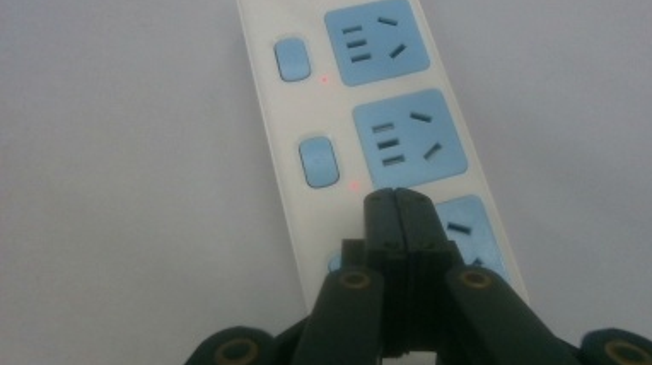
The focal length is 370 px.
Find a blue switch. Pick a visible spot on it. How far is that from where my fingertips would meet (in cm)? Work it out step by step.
Where the fingertips would meet: at (390, 215), depth ≈ 11.2 cm
Blue switch: at (314, 147), depth ≈ 13.0 cm
Forward = object depth - fingertip depth = 13.0 - 11.2 = 1.8 cm
Right of the fingertips ≈ -2.5 cm
Down from the fingertips ≈ -2.3 cm
Distance = √(forward² + right² + down²) = √(1.8² + (-2.5)² + (-2.3)²) = 3.8 cm
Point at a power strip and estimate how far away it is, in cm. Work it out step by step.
Pixel: (367, 133)
Edge pixels: (276, 168), (465, 124)
Size in the image = √((465 - 276)² + (168 - 124)²) = 194 px
Real size ≈ 7.0 cm
Depth = focal length × real size / size in the image = 370 × 7.0 / 194 = 13.4 cm
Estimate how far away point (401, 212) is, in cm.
8.9
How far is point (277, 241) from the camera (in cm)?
15.2
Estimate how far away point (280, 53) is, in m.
0.14
